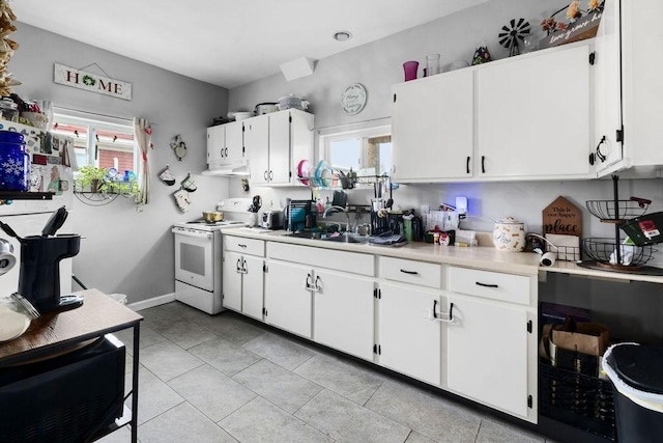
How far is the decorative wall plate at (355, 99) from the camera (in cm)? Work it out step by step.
Opposite edges: (354, 83), (354, 115)
True span ~ 30.5 cm
Span in pixels = 115 - 83 = 32 px
Focal length ~ 320 px
Depth = focal length * true span / span in pixels = 320 * 30.5 / 32 = 305.0 cm
